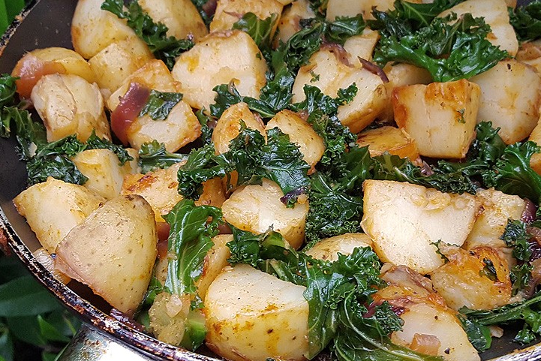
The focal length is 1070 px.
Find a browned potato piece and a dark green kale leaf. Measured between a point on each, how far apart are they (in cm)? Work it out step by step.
Browned potato piece: at (113, 252), depth ~ 39.5 cm
Dark green kale leaf: at (148, 28), depth ~ 49.9 cm
Difference in the image plane ~ 9.2 cm
Depth difference = 49.9 - 39.5 = 10.4 cm
Straight-line distance = sqrt(difference in the image plane**2 + depth difference**2) = sqrt(9.2**2 + 10.4**2) = 13.9 cm
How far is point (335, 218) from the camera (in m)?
0.44
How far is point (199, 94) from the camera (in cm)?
48.3
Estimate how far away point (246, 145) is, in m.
0.43
